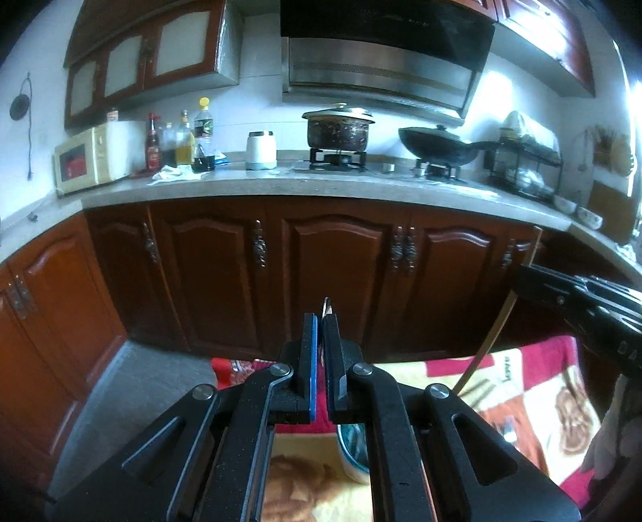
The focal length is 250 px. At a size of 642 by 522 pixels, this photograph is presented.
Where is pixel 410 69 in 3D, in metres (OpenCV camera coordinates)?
(0.412, -0.853, 0.787)

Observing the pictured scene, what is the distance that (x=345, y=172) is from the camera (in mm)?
704

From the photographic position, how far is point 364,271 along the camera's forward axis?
0.742 m

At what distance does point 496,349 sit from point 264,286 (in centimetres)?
107.5

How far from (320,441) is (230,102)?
1314mm

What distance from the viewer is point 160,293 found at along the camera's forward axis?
2.620 ft

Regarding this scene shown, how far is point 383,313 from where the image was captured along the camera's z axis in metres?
0.820

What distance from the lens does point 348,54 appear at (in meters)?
0.764

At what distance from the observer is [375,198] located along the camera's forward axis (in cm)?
61.4

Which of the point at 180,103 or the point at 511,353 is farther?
the point at 180,103

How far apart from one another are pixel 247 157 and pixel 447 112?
0.958 metres

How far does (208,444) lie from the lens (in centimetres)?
5.1

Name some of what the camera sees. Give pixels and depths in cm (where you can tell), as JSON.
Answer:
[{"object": "chopstick", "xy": [494, 333]}, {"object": "patterned cloth", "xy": [530, 386]}, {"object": "cup", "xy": [353, 446], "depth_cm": 24.1}, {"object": "fork", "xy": [508, 430]}]

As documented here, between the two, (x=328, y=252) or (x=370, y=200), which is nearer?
(x=370, y=200)

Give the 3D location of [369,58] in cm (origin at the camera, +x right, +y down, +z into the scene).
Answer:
(22.2, -87.1, 77.3)

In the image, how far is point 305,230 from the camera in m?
0.684

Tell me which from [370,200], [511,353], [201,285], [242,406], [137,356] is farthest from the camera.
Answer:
[137,356]

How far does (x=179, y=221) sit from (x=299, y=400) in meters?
0.751
